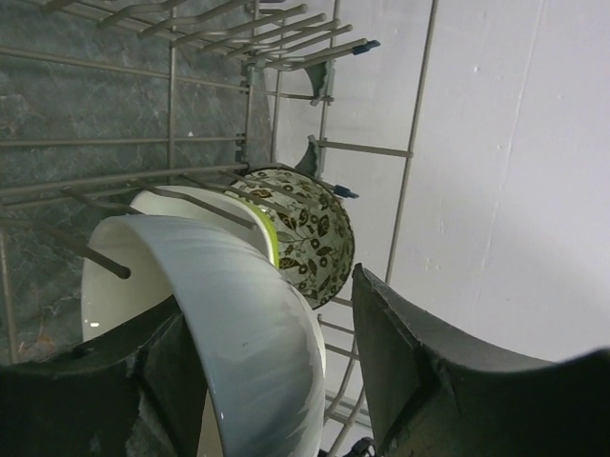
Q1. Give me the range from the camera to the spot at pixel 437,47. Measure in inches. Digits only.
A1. 14.4

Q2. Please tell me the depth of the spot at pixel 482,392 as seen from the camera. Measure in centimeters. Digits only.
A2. 4.9

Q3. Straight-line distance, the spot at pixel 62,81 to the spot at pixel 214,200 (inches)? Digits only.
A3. 4.4

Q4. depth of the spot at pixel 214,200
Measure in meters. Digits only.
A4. 0.227

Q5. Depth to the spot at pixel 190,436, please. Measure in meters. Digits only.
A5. 0.101

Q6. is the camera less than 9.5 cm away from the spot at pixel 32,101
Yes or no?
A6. No

